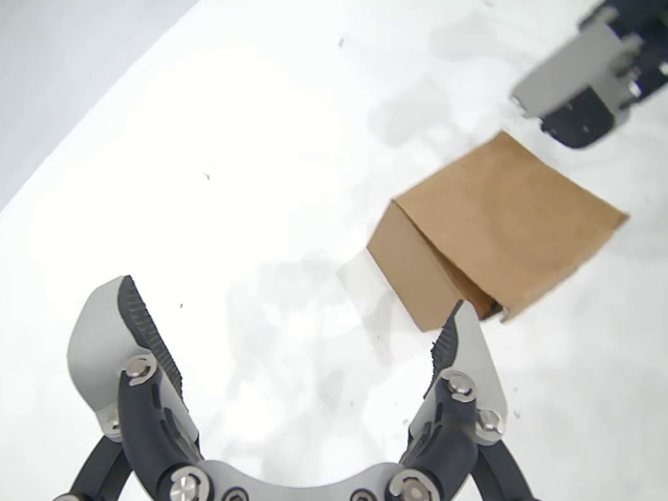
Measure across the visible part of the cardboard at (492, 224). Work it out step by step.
Actual span ≈ 8.4 cm
Edges: (452, 163), (539, 297)
Apparent span = √((539 − 452)² + (297 − 163)²) = 160 px
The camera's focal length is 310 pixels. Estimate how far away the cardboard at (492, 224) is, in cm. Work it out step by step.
Distance from the camera = focal length × actual span / apparent span = 310 × 8.4 / 160 = 16.3 cm
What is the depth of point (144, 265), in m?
0.242
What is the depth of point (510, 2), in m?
0.279
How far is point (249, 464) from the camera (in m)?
0.214
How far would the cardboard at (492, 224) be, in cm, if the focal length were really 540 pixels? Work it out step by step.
Distance from the camera = focal length × actual span / apparent span = 540 × 8.4 / 160 = 28.4 cm
